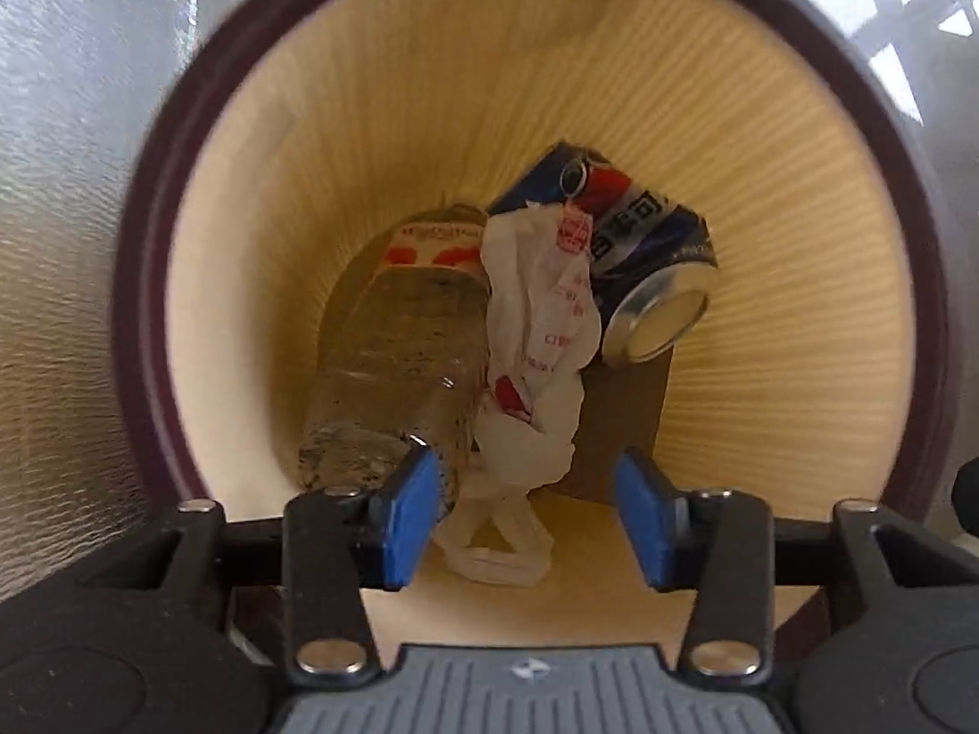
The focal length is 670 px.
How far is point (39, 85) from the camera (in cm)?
17.2
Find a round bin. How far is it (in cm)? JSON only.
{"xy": [408, 66], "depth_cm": 21.9}
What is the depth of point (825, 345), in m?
0.236
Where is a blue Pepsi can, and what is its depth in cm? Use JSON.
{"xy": [651, 251], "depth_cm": 29.9}
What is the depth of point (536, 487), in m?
0.295
